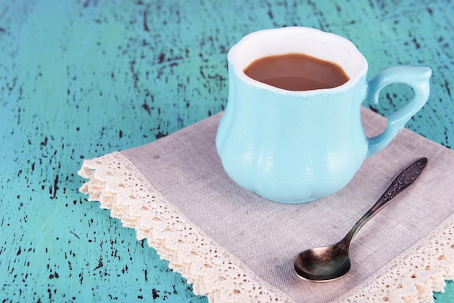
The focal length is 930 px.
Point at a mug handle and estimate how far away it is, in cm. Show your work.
Pixel: (407, 110)
Endpoints: (369, 156), (414, 67)
Apparent size = √((414 - 369)² + (156 - 67)²) = 100 px
Actual size ≈ 5.5 cm
Depth = focal length · actual size / apparent size = 930 · 5.5 / 100 = 51.1 cm
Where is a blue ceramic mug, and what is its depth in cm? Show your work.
Pixel: (304, 119)
Endpoints: (219, 154), (428, 67)
Apparent size = √((428 - 219)² + (154 - 67)²) = 226 px
Actual size ≈ 12.4 cm
Depth = focal length · actual size / apparent size = 930 · 12.4 / 226 = 51.0 cm
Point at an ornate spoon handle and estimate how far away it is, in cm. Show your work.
Pixel: (391, 193)
Endpoints: (342, 241), (426, 158)
Apparent size = √((426 - 342)² + (241 - 158)²) = 118 px
Actual size ≈ 6.9 cm
Depth = focal length · actual size / apparent size = 930 · 6.9 / 118 = 54.4 cm
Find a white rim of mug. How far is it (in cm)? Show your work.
Pixel: (304, 29)
Endpoints: (228, 56), (367, 64)
Apparent size = √((367 - 228)² + (64 - 56)²) = 139 px
Actual size ≈ 7.5 cm
Depth = focal length · actual size / apparent size = 930 · 7.5 / 139 = 50.2 cm
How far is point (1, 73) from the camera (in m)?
0.699
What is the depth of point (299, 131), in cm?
49.7
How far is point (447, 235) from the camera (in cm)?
51.1
